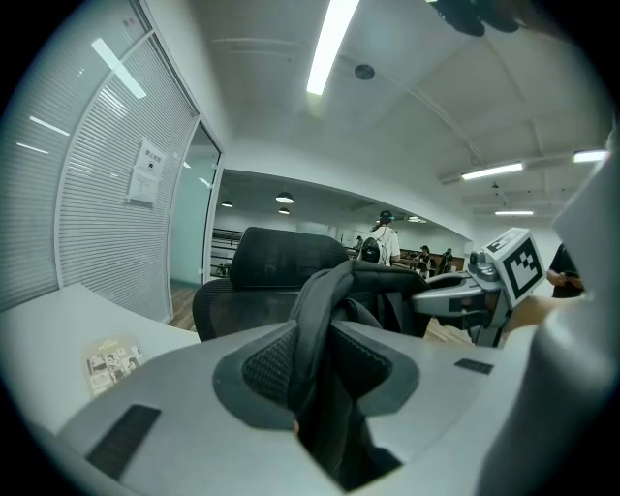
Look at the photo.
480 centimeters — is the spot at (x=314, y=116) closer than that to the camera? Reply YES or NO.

YES.

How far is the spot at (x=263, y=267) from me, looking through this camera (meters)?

About 0.367 meters.

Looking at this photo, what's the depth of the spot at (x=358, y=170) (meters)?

About 2.551 meters.

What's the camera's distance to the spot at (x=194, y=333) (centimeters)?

About 38.5 centimeters.

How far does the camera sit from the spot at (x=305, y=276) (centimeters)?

About 43.4 centimeters.

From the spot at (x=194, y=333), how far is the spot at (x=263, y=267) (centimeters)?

About 37.6 centimeters.

